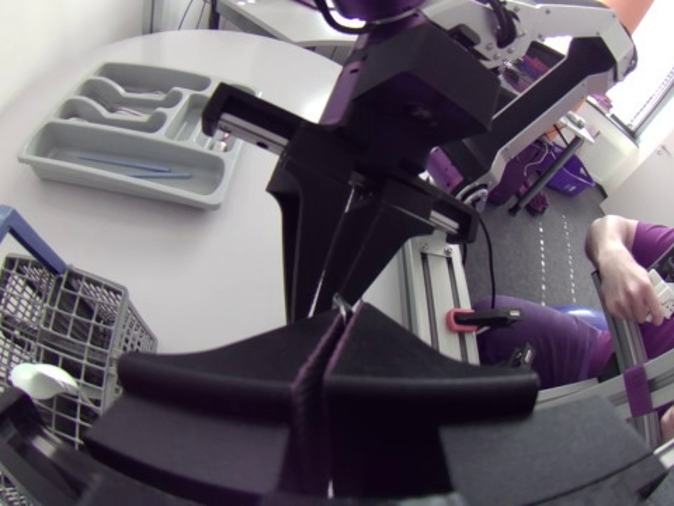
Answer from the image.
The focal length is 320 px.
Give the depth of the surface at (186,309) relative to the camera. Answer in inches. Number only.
12.7

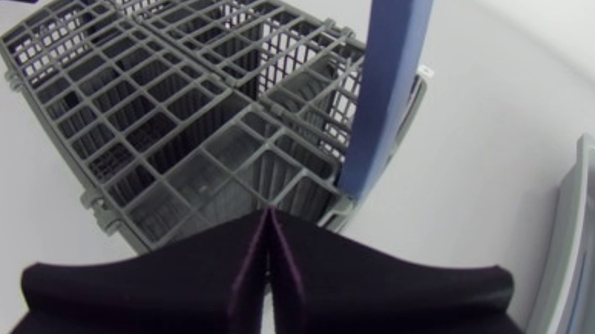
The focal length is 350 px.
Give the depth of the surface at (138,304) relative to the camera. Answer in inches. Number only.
1.7

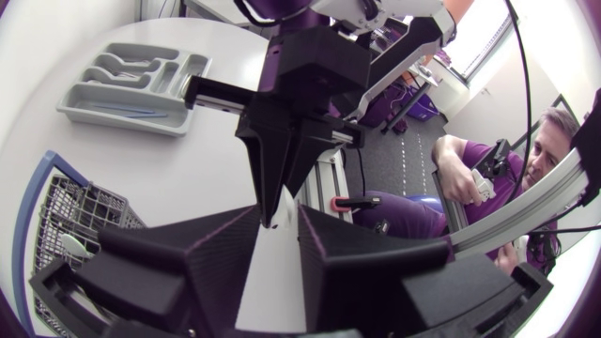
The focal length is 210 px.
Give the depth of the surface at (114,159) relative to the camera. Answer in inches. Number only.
12.2

